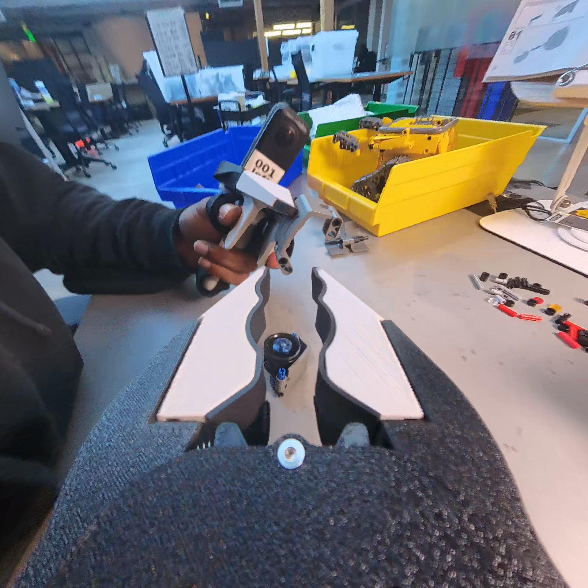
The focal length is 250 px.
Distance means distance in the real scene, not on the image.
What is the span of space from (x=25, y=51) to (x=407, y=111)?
6.766 m

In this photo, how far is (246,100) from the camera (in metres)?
1.987

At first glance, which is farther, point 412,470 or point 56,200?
point 56,200

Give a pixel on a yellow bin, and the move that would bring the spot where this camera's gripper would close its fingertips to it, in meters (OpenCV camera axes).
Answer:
(429, 190), offset (0.191, -0.131, 0.195)

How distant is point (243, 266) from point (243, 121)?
7.144ft

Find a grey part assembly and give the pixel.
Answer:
(343, 235)

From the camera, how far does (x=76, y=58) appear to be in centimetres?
446.7

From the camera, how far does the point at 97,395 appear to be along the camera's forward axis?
0.219 meters

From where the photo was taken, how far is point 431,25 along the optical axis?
3872mm

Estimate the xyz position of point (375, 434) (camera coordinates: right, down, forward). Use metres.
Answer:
(0.021, 0.037, 0.065)

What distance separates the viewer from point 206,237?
26.0cm

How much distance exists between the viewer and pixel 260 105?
197.4 cm

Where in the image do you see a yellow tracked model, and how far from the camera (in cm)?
(410, 140), 36.2 cm

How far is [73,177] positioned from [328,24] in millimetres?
4801

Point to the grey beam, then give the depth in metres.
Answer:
(302, 216), 0.141 metres

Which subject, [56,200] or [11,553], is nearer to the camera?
[11,553]

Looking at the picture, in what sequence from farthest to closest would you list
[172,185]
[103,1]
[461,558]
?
[103,1]
[172,185]
[461,558]

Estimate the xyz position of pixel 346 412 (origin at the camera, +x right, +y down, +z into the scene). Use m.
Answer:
(0.015, 0.033, 0.069)

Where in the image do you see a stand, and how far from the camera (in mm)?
[574,91], 250 mm

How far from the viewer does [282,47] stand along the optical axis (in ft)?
14.395

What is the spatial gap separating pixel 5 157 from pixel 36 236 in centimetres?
8.1

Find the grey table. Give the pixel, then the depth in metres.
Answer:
[413, 318], 0.251 metres

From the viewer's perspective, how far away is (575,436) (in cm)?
16.4
